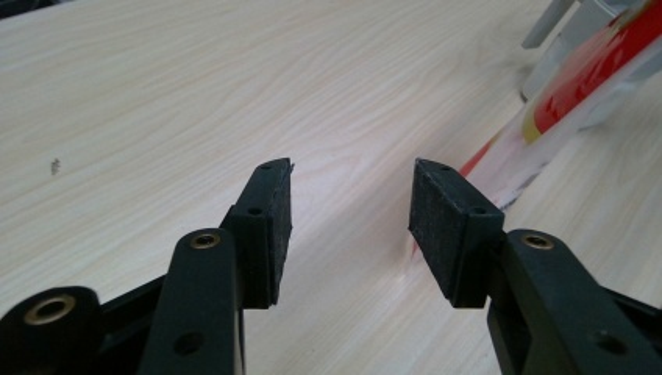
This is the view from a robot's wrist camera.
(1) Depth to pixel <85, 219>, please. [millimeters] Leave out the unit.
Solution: 231
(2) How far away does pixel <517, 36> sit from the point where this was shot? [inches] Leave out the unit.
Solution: 16.6
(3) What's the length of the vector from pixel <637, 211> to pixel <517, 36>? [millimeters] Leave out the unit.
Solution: 252
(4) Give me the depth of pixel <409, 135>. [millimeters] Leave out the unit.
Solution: 306
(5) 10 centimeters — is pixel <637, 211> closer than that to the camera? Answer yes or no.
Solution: No
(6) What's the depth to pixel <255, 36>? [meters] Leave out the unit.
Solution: 0.366
